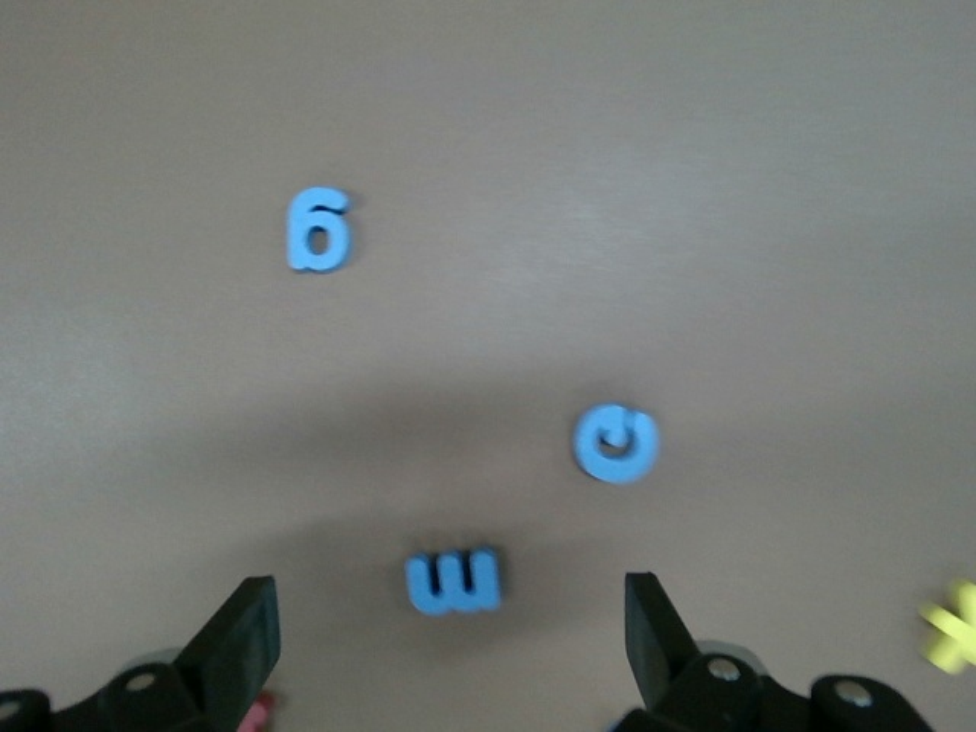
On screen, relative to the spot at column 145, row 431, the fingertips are lower.
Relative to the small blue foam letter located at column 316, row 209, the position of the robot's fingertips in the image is lower.
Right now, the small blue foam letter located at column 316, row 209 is 0.15m from the gripper tips.
